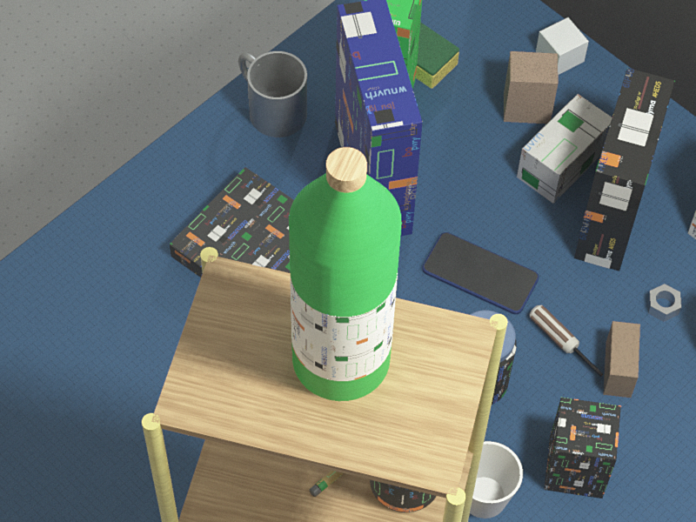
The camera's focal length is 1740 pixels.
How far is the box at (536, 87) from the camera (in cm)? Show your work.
Actual size ≈ 6.8 cm
Endpoints: (505, 86), (556, 88)
Size in pixels = √((556 - 505)² + (88 - 86)²) = 51 px
Distance from the camera = focal length · actual size / size in pixels = 1740 · 6.8 / 51 = 232.0 cm
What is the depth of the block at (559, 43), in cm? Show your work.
Actual size ≈ 6.6 cm
Endpoints: (546, 28), (577, 63)
Size in pixels = √((577 - 546)² + (63 - 28)²) = 47 px
Distance from the camera = focal length · actual size / size in pixels = 1740 · 6.6 / 47 = 244.3 cm
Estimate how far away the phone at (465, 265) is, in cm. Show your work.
Actual size ≈ 14.1 cm
Endpoints: (431, 250), (530, 295)
Size in pixels = √((530 - 431)² + (295 - 250)²) = 109 px
Distance from the camera = focal length · actual size / size in pixels = 1740 · 14.1 / 109 = 225.1 cm
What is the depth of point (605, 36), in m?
2.686
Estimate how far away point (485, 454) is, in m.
2.058
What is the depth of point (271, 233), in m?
2.233
